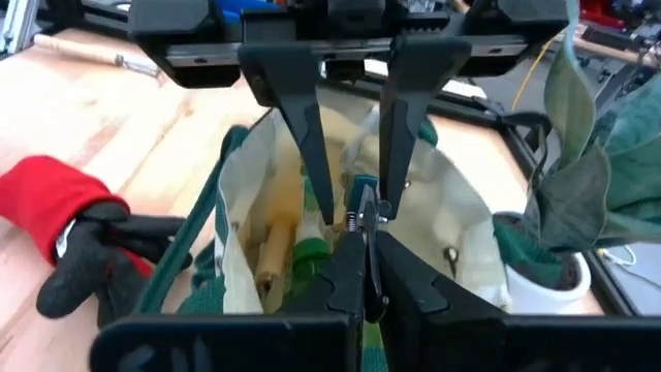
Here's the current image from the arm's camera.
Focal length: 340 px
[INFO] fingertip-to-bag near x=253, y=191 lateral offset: left by 2.1 inches
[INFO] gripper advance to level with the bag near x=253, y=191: 3.1 inches
